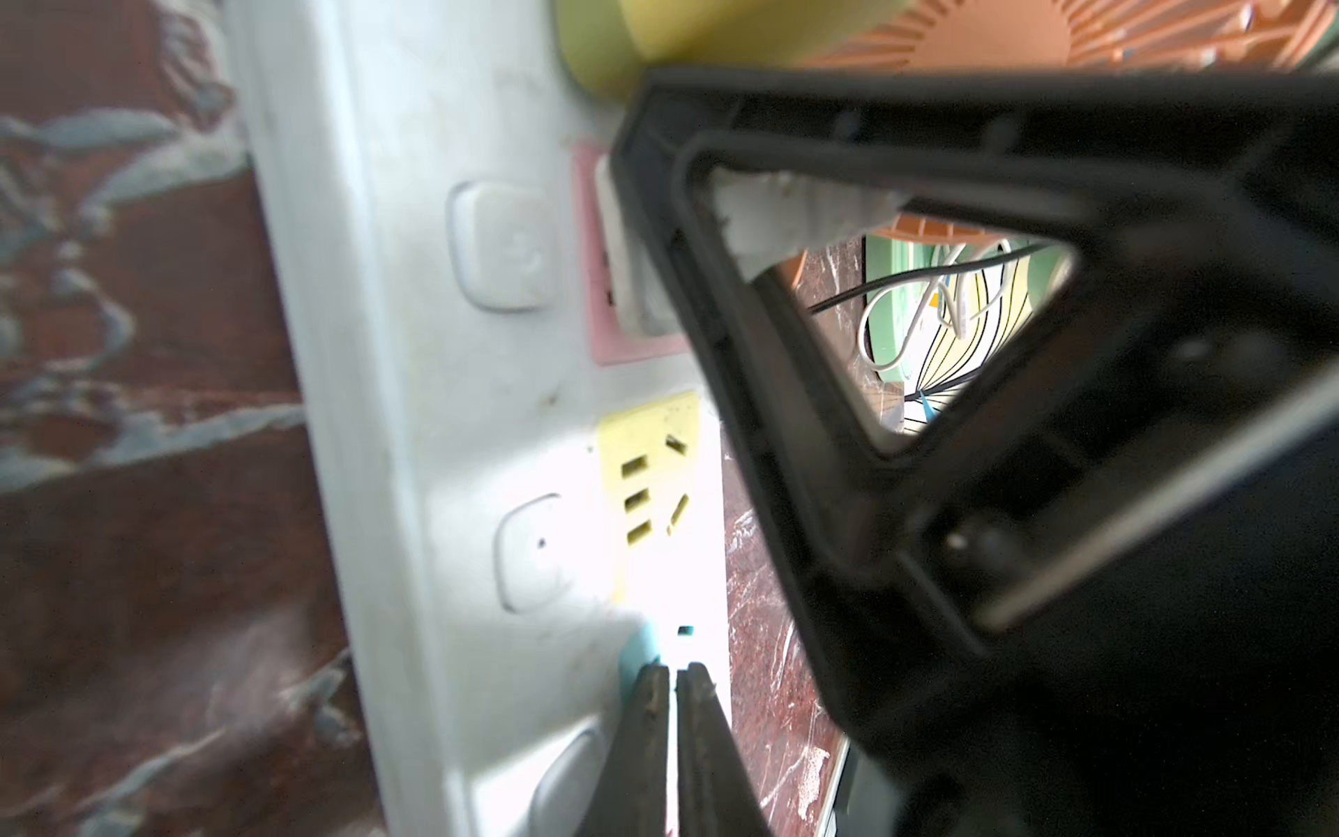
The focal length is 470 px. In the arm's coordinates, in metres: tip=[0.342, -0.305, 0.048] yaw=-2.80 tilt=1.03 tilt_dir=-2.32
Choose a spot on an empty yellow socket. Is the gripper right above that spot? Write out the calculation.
Empty yellow socket: pixel (646, 479)
Spot straight below the gripper: (556, 635)
Gap right in the picture ≈ -0.004 m
Gap up in the picture ≈ 0.040 m
Picture right, in the arm's axes = (cos(yaw), sin(yaw)) = (cos(-2.80), sin(-2.80)) = (-0.942, -0.335)
Picture up, in the arm's axes = (-sin(yaw), cos(yaw)) = (0.335, -0.942)
Move = gap right * picture right + gap up * picture up = -0.004 * (-0.942, -0.335) + 0.040 * (0.335, -0.942) = (0.017, -0.036) m
Goal = tip + move = (0.342, -0.305) + (0.017, -0.036) = (0.359, -0.341) m
Distance to move = sqrt(0.017^2 + (-0.036)^2) = 0.040 m
Lined up (within 0.02 m)? 0.040 >= 0.02, so no
